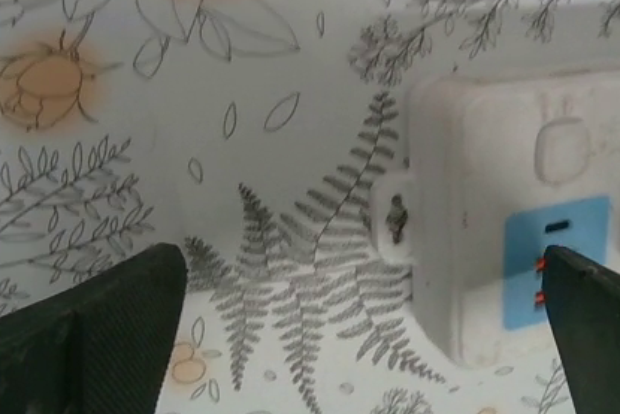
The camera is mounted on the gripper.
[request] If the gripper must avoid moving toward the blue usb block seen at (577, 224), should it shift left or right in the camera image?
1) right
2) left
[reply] 2
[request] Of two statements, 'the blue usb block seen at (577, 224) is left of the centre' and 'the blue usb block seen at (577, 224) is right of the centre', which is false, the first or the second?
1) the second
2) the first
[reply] 2
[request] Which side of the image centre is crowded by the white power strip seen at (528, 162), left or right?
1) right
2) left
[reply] 1
